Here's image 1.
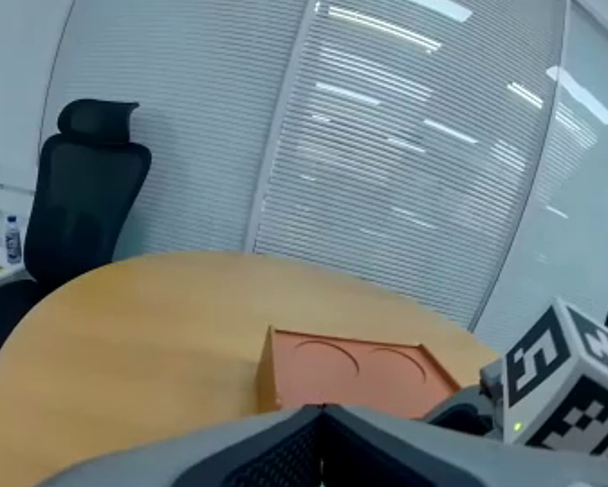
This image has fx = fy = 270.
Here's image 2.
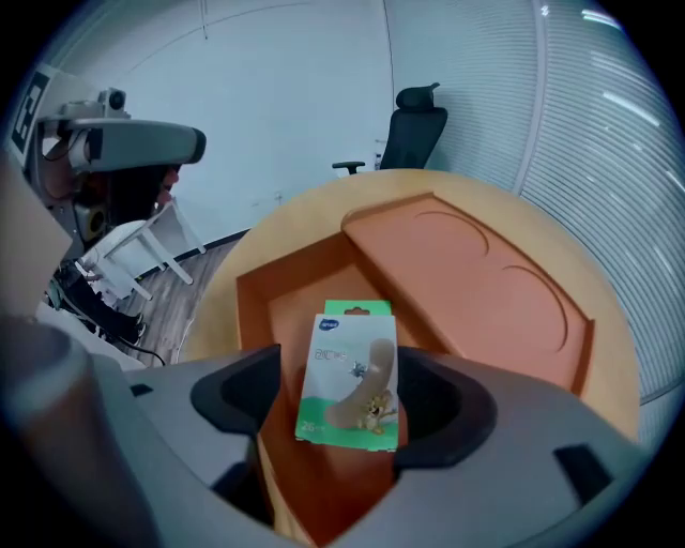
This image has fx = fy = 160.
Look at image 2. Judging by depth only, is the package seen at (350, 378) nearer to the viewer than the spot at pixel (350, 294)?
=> Yes
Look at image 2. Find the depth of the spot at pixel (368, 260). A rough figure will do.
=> 144 mm
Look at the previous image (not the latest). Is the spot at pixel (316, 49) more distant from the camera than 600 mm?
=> Yes
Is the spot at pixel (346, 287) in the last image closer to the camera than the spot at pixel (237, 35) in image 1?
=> Yes
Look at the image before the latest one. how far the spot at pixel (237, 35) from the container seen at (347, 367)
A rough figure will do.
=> 1154 mm
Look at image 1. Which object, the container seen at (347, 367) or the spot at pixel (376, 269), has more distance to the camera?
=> The spot at pixel (376, 269)
